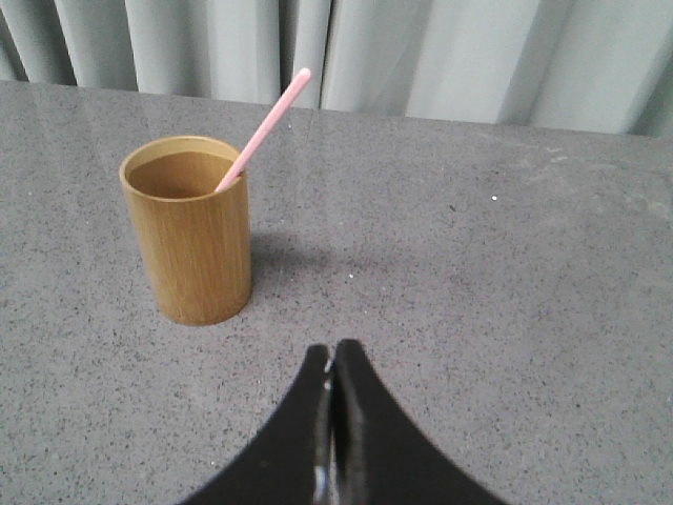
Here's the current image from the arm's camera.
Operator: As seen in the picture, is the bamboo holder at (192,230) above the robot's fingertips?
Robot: Yes.
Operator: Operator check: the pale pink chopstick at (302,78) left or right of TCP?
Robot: It's left for the pale pink chopstick at (302,78).
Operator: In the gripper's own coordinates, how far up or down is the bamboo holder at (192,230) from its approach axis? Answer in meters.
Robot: For the arm to point straight at the bamboo holder at (192,230), its up/down shift in the gripper frame is 0.044m down.
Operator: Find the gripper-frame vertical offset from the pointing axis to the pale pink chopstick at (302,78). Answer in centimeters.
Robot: The up/down move of the end effector in its own frame that lines it up with the pale pink chopstick at (302,78) is 5.4cm up.
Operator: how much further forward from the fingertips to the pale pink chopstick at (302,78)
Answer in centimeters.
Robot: 21.0cm forward.
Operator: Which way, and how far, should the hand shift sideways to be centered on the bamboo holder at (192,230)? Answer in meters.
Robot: Roughly 0.098m to the left for the bamboo holder at (192,230).
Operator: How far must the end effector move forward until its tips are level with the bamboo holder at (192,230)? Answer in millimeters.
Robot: Around 225mm forward.
